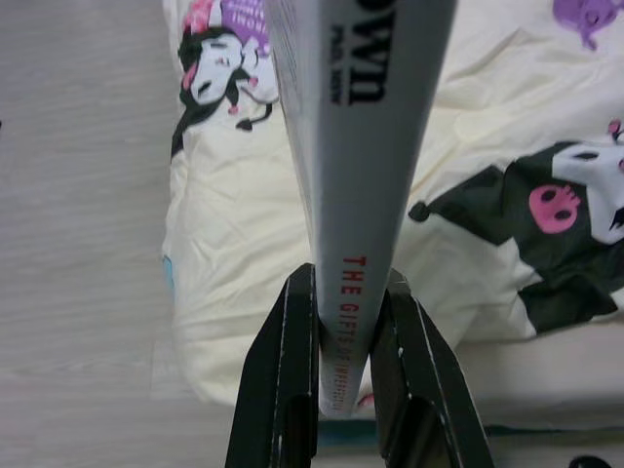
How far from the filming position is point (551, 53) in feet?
1.24

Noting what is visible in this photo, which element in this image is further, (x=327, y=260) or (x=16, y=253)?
(x=16, y=253)

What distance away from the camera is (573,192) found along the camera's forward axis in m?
0.31

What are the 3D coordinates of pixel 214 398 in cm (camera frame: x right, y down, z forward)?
(-8.7, 14.5, 35.1)

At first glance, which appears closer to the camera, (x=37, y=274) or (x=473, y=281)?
(x=473, y=281)

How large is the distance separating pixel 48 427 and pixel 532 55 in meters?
0.99

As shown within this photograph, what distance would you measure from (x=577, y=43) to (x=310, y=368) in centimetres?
45.0

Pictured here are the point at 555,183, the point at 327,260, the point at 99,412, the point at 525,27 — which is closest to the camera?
the point at 327,260

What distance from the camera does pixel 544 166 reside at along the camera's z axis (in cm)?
30.8

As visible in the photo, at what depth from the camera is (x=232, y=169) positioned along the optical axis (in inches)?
15.30

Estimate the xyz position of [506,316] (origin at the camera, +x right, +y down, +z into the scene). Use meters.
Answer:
(0.148, 0.065, 0.308)

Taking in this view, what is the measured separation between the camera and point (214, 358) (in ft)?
1.17

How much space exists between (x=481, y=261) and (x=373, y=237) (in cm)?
27.8

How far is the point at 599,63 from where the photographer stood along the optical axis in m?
0.37

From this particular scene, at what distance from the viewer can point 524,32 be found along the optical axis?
389 mm

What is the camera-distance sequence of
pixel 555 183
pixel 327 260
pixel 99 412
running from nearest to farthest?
pixel 327 260 < pixel 555 183 < pixel 99 412

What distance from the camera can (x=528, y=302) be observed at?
0.32 meters

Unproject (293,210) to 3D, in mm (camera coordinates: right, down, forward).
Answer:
(-18, -20, 362)

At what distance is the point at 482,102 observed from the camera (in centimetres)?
37.1

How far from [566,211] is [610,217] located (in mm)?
31

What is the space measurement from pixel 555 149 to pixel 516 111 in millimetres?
65

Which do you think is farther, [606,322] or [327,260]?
[606,322]

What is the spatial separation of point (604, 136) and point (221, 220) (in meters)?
0.33
